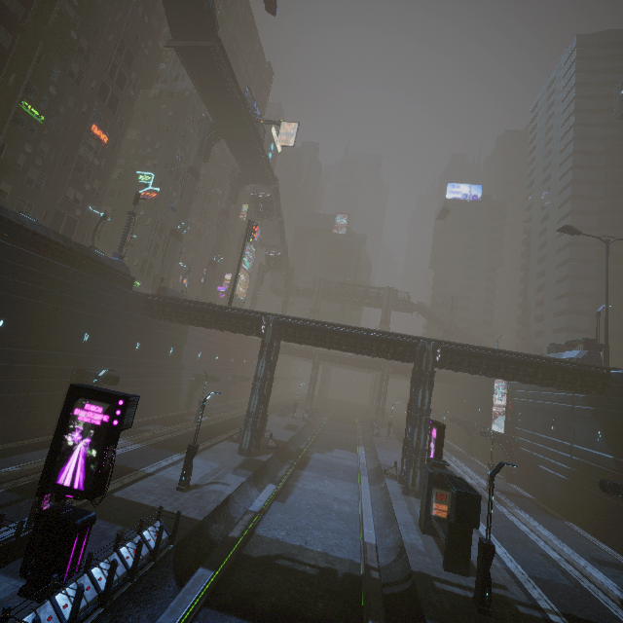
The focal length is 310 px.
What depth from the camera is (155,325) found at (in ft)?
105

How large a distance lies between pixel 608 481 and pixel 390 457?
2087cm

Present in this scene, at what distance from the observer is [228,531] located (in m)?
16.3

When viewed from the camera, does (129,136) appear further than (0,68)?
Yes

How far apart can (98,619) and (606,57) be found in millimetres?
100755

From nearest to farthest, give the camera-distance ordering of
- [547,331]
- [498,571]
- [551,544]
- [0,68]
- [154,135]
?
[498,571] < [551,544] < [0,68] < [154,135] < [547,331]

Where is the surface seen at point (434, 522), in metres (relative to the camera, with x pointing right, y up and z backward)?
(6.93, -11.86, -17.53)

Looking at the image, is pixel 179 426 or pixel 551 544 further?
pixel 179 426

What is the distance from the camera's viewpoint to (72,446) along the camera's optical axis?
33.1 ft

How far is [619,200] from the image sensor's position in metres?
55.4

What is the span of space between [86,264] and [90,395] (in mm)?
17809

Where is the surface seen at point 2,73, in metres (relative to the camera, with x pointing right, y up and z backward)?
(-25.24, 19.44, -25.44)

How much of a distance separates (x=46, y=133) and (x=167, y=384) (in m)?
27.4

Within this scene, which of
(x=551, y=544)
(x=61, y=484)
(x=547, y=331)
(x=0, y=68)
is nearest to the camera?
(x=61, y=484)

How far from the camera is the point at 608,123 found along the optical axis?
57.8m

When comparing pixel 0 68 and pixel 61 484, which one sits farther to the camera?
pixel 0 68

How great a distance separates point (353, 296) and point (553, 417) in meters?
49.8

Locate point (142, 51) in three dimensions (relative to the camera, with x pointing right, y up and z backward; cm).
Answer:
(-2120, 3268, -3909)

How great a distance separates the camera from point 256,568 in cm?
1404

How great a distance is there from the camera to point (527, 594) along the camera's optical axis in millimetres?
13984

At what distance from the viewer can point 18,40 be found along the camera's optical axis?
2616cm

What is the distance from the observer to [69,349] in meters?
23.2

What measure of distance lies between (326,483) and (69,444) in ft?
70.3
